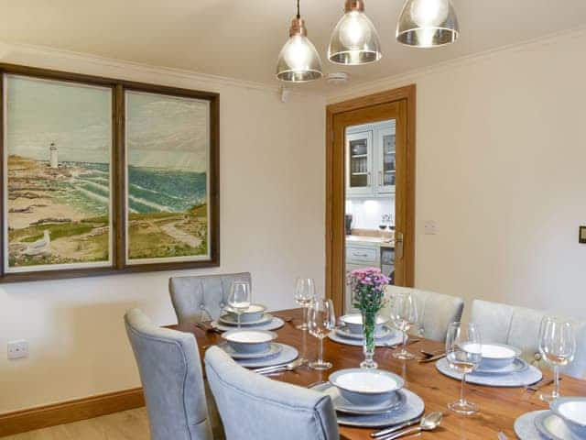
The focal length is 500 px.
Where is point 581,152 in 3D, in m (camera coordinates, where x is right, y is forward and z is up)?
(1.54, 2.68, 0.36)

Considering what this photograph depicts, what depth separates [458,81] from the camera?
327 cm

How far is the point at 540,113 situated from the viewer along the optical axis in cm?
286

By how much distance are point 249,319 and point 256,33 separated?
156 cm

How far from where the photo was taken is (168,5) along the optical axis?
2383 mm

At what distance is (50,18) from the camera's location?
2566mm

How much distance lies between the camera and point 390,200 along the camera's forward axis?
3828mm

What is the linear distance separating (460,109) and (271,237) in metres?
1.70

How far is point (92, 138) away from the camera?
3.21 m

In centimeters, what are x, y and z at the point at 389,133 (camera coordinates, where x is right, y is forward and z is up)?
(73, 378, 65)

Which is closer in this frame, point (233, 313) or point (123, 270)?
point (233, 313)

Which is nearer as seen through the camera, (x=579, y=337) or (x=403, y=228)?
(x=579, y=337)

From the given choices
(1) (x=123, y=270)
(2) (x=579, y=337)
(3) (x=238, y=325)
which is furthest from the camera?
(1) (x=123, y=270)

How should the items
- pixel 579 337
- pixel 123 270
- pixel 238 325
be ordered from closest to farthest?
1. pixel 579 337
2. pixel 238 325
3. pixel 123 270

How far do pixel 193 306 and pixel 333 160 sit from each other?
6.80 ft

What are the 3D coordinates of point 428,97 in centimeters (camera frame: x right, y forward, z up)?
(94, 347, 85)

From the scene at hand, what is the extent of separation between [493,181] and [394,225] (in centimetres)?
89

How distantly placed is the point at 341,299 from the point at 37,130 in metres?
2.58

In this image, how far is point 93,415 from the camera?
127 inches

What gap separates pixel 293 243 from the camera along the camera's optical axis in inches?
164

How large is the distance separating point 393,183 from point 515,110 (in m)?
1.05

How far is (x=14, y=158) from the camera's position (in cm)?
296

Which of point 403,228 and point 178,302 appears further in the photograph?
point 403,228
